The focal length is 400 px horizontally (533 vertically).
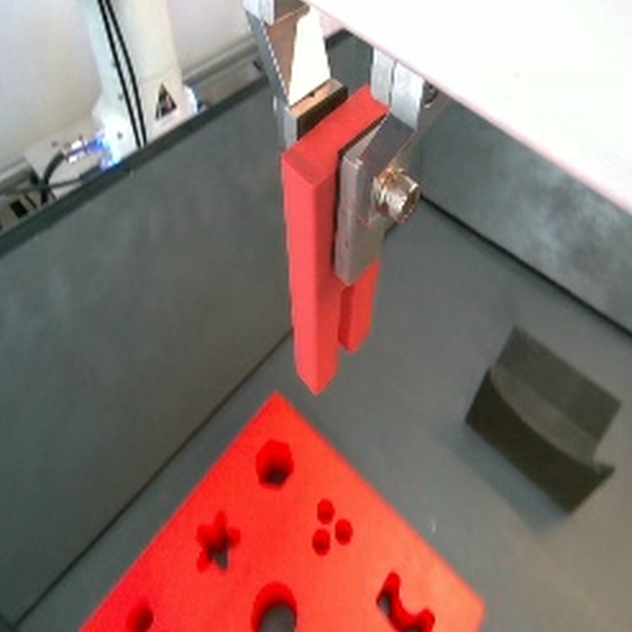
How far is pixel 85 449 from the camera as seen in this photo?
0.373 m

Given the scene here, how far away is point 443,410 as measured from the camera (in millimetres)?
460

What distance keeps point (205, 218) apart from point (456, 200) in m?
0.383

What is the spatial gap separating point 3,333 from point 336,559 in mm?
319

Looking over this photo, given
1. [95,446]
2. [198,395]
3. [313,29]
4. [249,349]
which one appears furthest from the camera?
[249,349]

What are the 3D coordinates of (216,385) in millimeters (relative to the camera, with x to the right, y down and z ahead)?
(-113, 58, 449)

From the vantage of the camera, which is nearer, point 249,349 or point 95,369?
point 95,369

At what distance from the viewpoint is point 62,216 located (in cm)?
36.5

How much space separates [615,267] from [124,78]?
0.661m

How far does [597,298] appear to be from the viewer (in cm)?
52.8

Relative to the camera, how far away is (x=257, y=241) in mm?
481

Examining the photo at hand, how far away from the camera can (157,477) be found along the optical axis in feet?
1.354

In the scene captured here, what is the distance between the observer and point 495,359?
1.631ft

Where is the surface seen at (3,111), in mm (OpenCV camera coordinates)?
(-522, -257, 653)

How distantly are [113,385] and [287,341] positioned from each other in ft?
0.663

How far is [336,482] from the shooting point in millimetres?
363

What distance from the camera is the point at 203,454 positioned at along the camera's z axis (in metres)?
0.427

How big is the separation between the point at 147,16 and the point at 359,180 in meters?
0.517

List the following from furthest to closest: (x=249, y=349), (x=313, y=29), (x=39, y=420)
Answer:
(x=249, y=349)
(x=39, y=420)
(x=313, y=29)

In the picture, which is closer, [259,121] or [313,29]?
[313,29]

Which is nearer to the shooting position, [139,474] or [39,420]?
[39,420]

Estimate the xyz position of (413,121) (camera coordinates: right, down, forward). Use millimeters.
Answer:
(24, -36, 99)

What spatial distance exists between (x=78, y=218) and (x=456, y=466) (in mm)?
424
